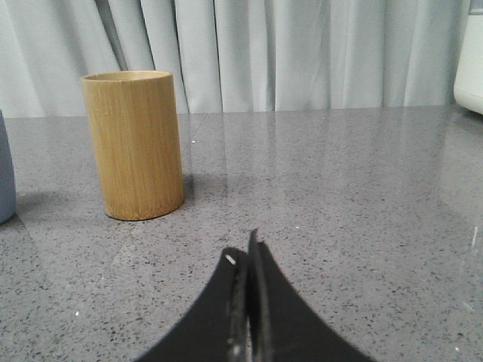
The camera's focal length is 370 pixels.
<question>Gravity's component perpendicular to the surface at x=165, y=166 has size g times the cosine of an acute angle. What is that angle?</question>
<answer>87 degrees</answer>
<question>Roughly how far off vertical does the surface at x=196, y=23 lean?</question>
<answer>2 degrees</answer>
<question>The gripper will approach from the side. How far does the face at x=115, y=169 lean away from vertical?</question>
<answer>0 degrees</answer>
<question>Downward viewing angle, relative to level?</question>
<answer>23 degrees</answer>
